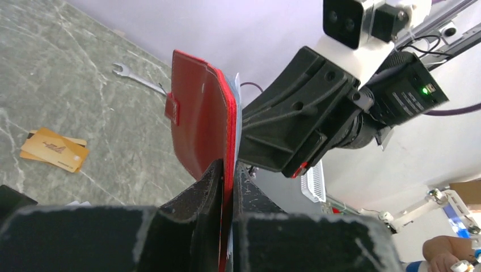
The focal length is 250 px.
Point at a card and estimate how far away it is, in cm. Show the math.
Position in the image: (47, 145)
Opposite edges: (48, 162), (61, 136)
Span in the image = √((61 - 48)² + (162 - 136)²) = 29 px
Physical span ≈ 5.2 cm
Depth = focal length × physical span / span in the image = 250 × 5.2 / 29 = 44.8 cm
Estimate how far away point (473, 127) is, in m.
1.421
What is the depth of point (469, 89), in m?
1.160
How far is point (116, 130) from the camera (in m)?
0.534
